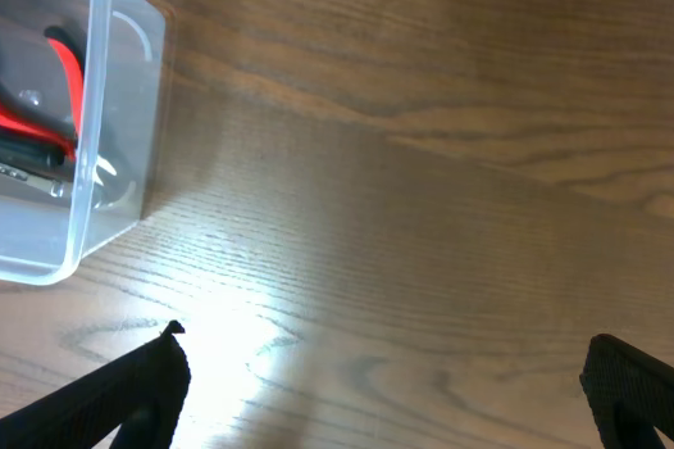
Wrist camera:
Question: Tell me the along-axis distance from the gripper's tips to the container at [40, 231]. Report lengths in centimetres.
Answer: 21 cm

Question: Left or right of the claw is the container at [40, 231]?
Answer: Left

